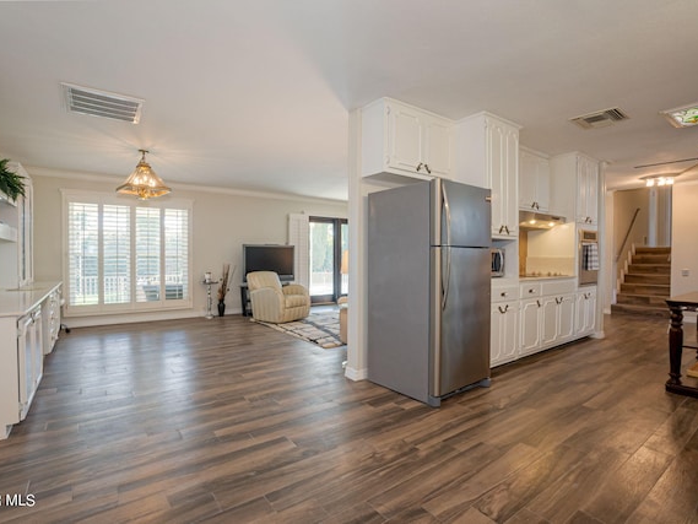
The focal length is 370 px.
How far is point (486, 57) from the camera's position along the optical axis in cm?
256

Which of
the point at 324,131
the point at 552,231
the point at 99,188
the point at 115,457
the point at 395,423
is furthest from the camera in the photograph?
the point at 99,188

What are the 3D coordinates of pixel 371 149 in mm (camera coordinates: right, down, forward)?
(200, -1025, 3339)

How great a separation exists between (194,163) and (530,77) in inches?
182

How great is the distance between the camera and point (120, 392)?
3.16m

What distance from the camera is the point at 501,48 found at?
96.4 inches

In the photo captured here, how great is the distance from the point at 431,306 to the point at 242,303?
547cm

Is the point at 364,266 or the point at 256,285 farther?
the point at 256,285

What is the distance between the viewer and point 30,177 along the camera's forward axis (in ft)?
17.6

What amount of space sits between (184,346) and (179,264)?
2.69 metres

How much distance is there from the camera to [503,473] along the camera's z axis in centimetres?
204

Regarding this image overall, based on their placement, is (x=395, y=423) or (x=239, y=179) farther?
(x=239, y=179)

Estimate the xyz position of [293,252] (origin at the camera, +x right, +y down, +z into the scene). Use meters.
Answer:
(-1.25, -0.22, 8.24)

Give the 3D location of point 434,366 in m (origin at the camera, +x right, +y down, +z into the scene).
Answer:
(0.68, 0.82, 2.91)

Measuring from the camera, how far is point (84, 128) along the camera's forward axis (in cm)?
393

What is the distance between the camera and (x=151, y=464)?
2.08 meters

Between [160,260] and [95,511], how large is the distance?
18.7 feet

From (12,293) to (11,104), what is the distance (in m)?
1.84

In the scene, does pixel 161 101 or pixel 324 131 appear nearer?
pixel 161 101

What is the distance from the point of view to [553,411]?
113 inches

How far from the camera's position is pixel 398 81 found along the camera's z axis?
9.63 feet

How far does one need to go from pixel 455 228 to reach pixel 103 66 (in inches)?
116

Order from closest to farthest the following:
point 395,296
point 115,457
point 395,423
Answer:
1. point 115,457
2. point 395,423
3. point 395,296
